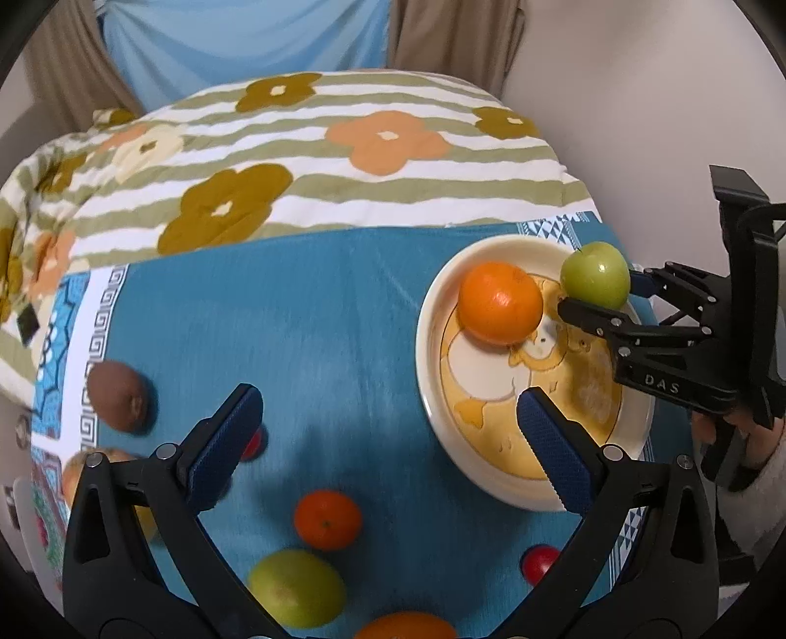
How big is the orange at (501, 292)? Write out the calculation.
Real span ≈ 5.3 cm
Edges: (497, 346), (504, 262)
Apparent span = √((504 − 497)² + (346 − 262)²) = 84 px
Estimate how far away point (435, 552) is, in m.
0.133
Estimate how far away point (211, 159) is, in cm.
58.4
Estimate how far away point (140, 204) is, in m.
0.501
